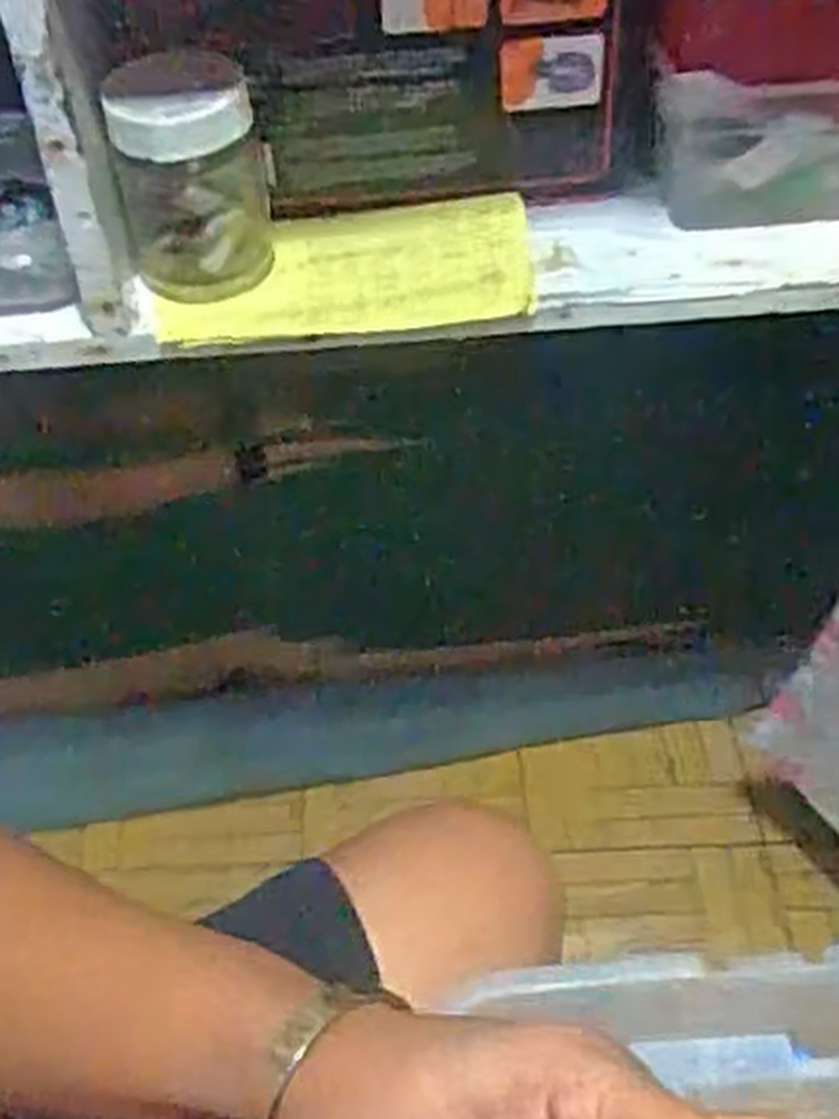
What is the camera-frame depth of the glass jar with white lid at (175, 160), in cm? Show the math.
Opposite edges: (166, 52), (218, 301)
Actual size across the view ~ 13.3 cm
Size in the image = sqrt((218 - 166)**2 + (301 - 52)**2) = 254 px
Focal length ~ 1240 px
Distance from the camera = focal length * actual size / size in the image = 1240 * 13.3 / 254 = 64.9 cm
